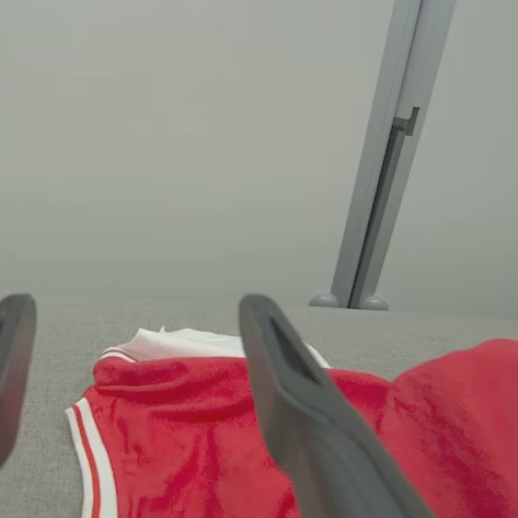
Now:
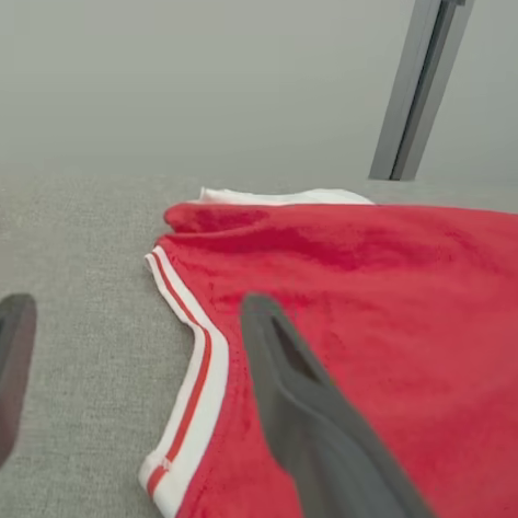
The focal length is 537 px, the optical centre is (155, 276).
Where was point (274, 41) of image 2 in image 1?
[237, 166]
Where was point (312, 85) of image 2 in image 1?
[274, 207]
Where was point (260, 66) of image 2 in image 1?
[224, 188]
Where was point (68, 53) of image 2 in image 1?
[40, 172]
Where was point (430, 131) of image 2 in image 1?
[388, 250]
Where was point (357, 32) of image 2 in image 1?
[315, 159]
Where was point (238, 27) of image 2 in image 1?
[203, 153]
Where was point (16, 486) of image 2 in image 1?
out of view
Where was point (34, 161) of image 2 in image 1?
[3, 272]
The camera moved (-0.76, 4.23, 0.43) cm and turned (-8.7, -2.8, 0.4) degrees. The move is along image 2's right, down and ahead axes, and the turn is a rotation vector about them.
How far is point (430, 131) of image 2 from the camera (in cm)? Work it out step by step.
In image 1: (388, 250)
Lens distortion: small
Without the rotation = (388, 250) rotated by (8.7, 2.8, -0.4) degrees = (424, 164)
Parallax in y = 164 - 131 = 33 px
Pixels from centre = 164 - 276 = -112 px
Depth = (focal length · move down - pixels from centre · move ahead) / parallax = (537 · 4.23 - (-112) · 0.43) / 33 = (2271.51 - (-48.16)) / 33 = 2319.67 / 33 = 70.3 cm
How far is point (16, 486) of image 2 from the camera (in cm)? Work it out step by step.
In image 1: out of view, so can't triangulate
Depth ≈ 19.1 cm
